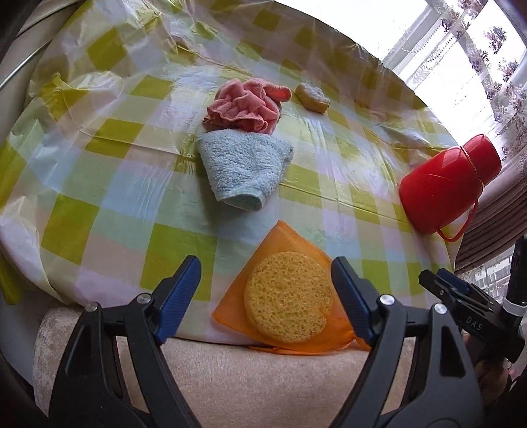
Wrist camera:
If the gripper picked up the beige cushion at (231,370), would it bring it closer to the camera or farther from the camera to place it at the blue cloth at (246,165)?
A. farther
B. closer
A
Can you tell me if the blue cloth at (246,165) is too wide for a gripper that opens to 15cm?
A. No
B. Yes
A
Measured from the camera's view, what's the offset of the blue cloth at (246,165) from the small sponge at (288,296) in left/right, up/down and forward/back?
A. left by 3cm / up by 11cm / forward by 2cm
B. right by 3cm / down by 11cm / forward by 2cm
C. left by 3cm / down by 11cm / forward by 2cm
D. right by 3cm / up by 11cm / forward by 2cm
A
